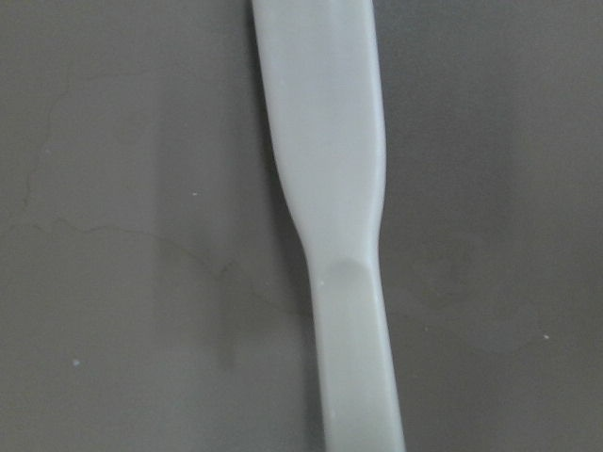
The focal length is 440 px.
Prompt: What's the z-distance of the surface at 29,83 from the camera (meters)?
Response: ~0.199 m

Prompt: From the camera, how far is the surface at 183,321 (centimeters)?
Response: ~20.5 cm

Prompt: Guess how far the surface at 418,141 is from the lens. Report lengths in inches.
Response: ~7.7 in

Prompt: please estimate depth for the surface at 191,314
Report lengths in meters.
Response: ~0.205 m

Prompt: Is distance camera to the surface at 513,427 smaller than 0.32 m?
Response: yes

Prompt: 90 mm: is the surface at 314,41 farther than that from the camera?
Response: yes

